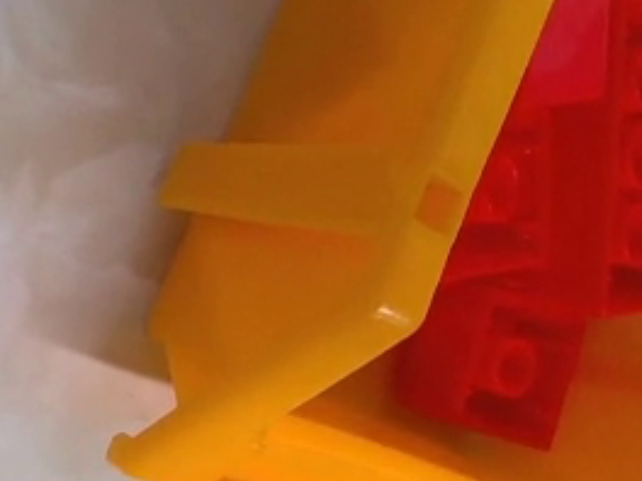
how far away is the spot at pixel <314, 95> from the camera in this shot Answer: 18.4 centimetres
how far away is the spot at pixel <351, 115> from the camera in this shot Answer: 17.1 centimetres
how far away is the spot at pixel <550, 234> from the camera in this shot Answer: 20.8 centimetres
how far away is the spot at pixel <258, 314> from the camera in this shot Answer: 16.0 centimetres
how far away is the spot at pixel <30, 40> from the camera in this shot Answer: 17.7 centimetres
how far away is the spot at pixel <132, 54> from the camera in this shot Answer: 19.1 centimetres
